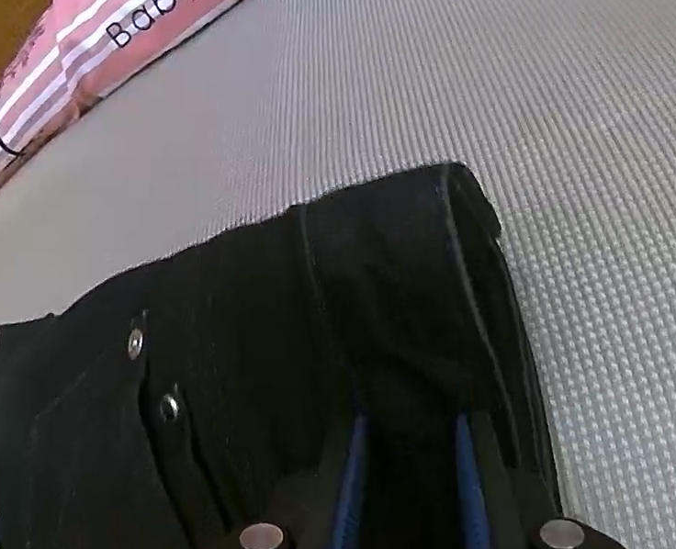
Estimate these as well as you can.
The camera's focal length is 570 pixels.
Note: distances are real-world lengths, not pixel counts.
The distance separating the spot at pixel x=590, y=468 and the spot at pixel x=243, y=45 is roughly 326mm.
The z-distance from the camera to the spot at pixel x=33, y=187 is 477mm.
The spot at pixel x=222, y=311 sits 145mm from the camera.
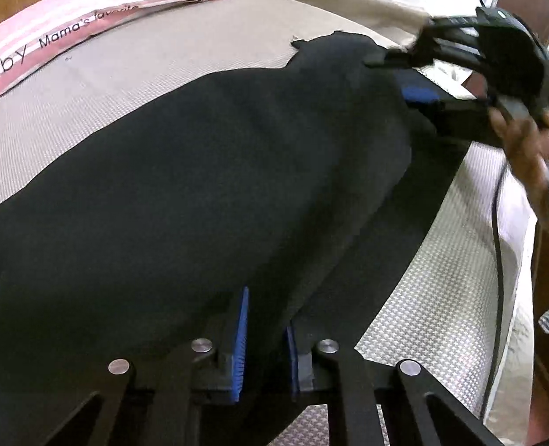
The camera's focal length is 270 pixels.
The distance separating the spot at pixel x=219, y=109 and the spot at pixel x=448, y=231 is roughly 181mm.
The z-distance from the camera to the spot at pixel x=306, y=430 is 96mm.
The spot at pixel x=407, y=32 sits 512mm from the camera.
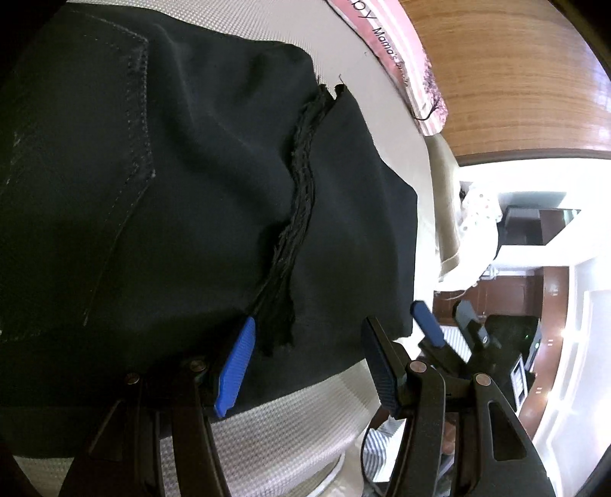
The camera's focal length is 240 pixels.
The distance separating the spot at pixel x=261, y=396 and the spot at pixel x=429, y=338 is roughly 176mm.
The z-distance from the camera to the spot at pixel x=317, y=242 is 148mm.
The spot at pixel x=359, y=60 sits 255mm from the camera.
